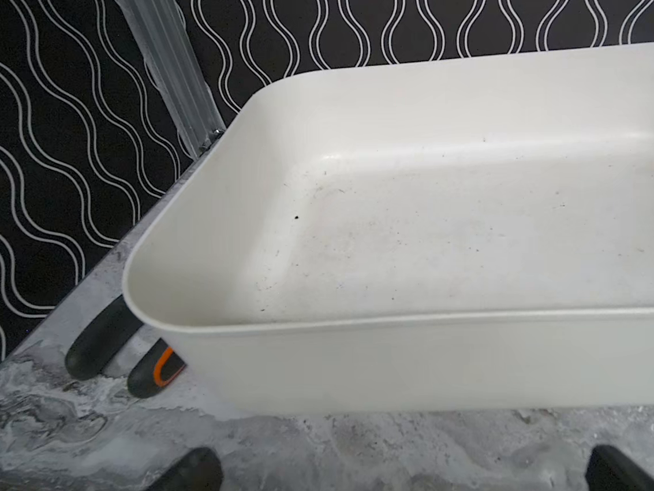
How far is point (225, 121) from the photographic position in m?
0.539

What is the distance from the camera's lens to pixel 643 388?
0.435 feet

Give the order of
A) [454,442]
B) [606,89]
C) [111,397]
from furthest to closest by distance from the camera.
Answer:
1. [606,89]
2. [111,397]
3. [454,442]

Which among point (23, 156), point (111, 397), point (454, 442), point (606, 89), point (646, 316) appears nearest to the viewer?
point (646, 316)

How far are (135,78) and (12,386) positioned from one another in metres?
0.320

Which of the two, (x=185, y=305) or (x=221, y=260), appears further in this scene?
(x=221, y=260)

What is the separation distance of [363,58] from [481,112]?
0.176 metres

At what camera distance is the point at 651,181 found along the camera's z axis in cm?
25.8

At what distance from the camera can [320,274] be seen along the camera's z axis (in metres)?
0.270

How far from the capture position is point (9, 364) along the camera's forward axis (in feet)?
0.890

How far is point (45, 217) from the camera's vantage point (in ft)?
1.234

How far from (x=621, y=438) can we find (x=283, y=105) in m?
0.310

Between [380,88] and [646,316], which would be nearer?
[646,316]

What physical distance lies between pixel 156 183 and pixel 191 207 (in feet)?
0.962

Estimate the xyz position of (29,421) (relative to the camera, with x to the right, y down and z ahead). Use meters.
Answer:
(-0.149, 0.086, 0.237)

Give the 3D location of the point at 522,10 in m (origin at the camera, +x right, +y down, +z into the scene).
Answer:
(0.197, -0.223, 0.362)

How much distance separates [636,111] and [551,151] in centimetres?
7.6

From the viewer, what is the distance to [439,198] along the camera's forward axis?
0.990ft

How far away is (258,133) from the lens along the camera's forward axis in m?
0.311

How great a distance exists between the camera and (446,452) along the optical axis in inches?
6.51

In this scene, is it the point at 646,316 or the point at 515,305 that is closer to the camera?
the point at 646,316

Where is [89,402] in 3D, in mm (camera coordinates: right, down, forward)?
(-122, 78, 236)

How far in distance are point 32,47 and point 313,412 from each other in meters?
0.363
